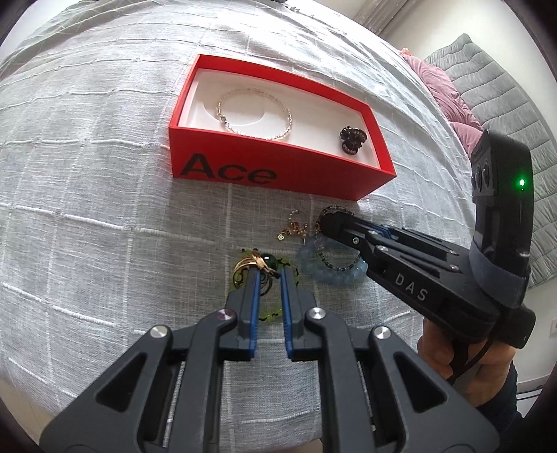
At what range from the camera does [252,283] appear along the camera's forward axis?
4.02 inches

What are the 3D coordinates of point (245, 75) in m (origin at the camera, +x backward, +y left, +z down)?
(-0.157, 0.021, -0.126)

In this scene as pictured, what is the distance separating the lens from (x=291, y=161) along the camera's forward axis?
0.465 ft

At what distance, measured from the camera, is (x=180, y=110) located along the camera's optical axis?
121 mm

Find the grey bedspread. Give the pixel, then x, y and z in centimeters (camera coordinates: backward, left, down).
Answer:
(104, 209), at (-12.4, 12.1, -0.8)

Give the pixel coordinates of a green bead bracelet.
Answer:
[270,315]

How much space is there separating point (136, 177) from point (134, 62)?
0.178 meters

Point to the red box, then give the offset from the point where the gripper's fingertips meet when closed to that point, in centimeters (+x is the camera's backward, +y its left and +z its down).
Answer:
[279, 174], offset (-2.8, -0.7, -6.9)

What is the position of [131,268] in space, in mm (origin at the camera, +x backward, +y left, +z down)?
(-120, 94, 33)

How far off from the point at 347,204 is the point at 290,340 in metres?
0.163

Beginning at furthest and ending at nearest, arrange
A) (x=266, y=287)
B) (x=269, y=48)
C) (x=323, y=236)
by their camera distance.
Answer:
(x=269, y=48) > (x=323, y=236) > (x=266, y=287)

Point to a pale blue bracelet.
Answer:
[331,270]

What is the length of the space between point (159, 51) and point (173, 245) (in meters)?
0.260

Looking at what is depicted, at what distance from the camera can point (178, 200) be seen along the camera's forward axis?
0.148 meters

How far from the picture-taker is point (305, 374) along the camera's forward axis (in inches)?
5.32

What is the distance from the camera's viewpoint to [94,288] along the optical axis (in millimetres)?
105

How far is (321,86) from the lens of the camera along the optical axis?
173 mm

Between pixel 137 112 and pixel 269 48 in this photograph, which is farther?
pixel 269 48

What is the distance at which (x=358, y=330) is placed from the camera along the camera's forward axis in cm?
7.2

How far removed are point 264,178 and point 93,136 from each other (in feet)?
0.538

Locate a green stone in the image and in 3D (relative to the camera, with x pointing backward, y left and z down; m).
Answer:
(269, 261), at (-0.156, 0.000, 0.031)

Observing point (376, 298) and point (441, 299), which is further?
point (376, 298)
